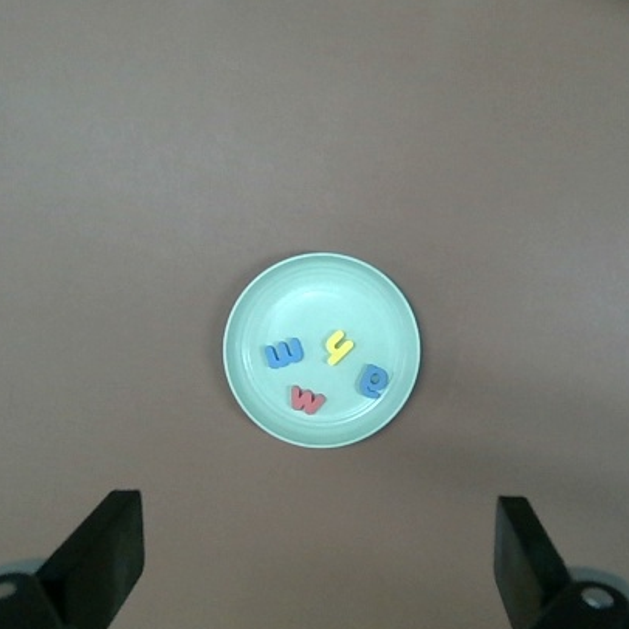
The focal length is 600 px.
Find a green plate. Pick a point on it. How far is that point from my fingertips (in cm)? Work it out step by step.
Where the fingertips would meet: pixel (320, 526), depth ≈ 16.4 cm
Green plate: pixel (313, 296), depth ≈ 62.7 cm
Ahead = object depth − fingertip depth = 62.7 − 16.4 = 46.3 cm
Right of the fingertips ≈ -3.6 cm
Down from the fingertips ≈ -6.5 cm
Distance = √(ahead² + right² + down²) = √(46.3² + (-3.6)² + (-6.5)²) = 46.9 cm
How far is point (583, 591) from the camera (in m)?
0.108
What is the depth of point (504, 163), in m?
0.632
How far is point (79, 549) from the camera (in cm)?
12.0
